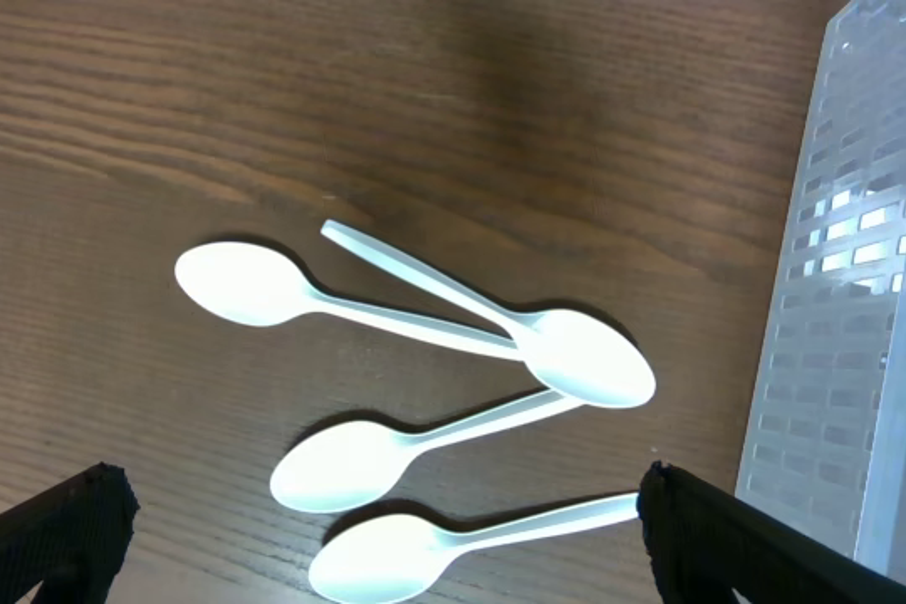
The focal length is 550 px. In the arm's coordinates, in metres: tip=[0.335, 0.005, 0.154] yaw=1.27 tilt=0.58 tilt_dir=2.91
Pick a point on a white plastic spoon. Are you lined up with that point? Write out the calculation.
White plastic spoon: pixel (381, 562)
Spot straight below the gripper: (391, 416)
Gap right in the picture ≈ -0.004 m
Gap up in the picture ≈ -0.065 m
Picture right, in the arm's axes = (cos(yaw), sin(yaw)) = (cos(1.27), sin(1.27)) = (0.296, 0.955)
Picture up, in the arm's axes = (-sin(yaw), cos(yaw)) = (-0.955, 0.296)
Move = gap right × picture right + gap up × picture up = -0.004 × (0.296, 0.955) + (-0.065) × (-0.955, 0.296) = (0.061, -0.023) m
Target = tip + move = (0.335, 0.005) + (0.061, -0.023) = (0.396, -0.018) m
Length of the move = √(0.061² + (-0.023)²) = 0.065 m
Lined up (within 0.02 m)? 0.065 ≥ 0.02, so no
